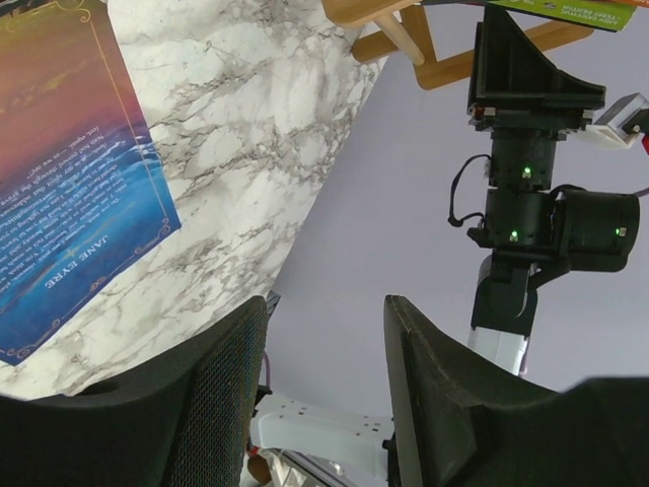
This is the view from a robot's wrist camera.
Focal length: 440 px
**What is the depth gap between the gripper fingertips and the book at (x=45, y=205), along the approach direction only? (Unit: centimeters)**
~8.6 cm.

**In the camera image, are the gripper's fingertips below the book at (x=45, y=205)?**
Yes.

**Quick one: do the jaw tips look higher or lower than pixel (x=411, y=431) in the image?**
Higher.

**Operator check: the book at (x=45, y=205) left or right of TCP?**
Left.

